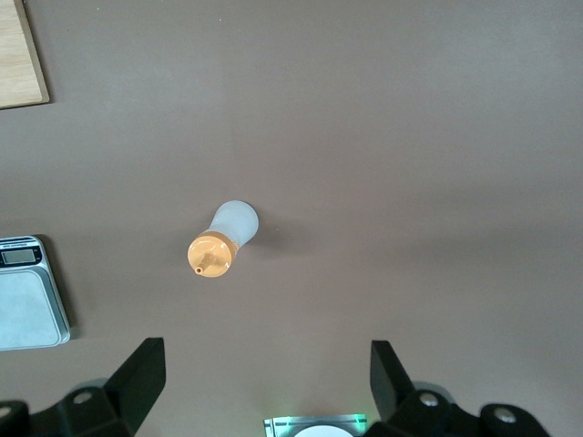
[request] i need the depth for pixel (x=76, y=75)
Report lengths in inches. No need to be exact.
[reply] It's roughly 21 in from the lens.
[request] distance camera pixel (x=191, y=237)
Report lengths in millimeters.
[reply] Roughly 582 mm from the viewpoint.
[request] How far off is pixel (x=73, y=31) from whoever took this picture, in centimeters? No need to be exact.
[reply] The camera is 51 cm from pixel (x=73, y=31).
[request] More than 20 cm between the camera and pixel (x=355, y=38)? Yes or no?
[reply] yes
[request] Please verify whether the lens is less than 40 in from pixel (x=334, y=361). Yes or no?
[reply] yes
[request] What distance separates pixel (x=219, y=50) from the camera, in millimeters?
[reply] Looks like 503 mm.
